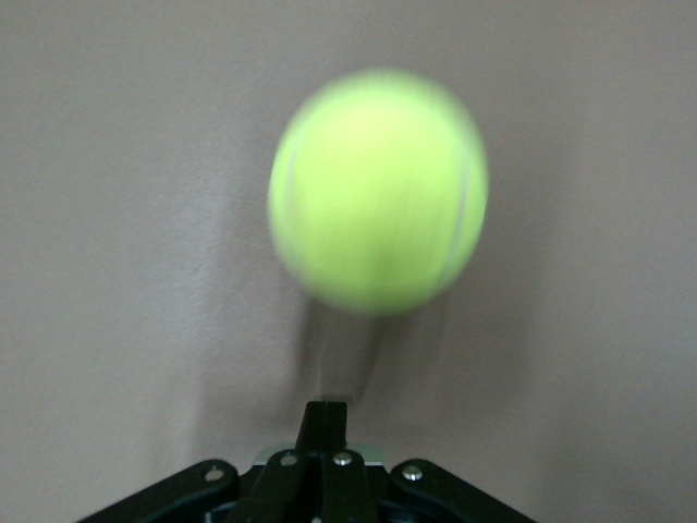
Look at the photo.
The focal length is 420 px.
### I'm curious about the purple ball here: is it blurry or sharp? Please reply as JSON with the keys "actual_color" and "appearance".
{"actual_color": "yellow-green, not purple", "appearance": "blurry"}

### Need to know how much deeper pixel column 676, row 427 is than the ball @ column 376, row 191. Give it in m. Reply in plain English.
I'd say 0.025 meters.

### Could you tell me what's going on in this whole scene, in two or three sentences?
A bright yellow-green ball that looks like a tennis ball appears blurred in front of a plain grey surface, with soft shadows around it. At the bottom edge, black gripper parts with shiny screws point up toward the ball.

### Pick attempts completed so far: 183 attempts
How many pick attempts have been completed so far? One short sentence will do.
So far, 183 pick attempts have been completed.

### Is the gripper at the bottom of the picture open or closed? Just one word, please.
Closed

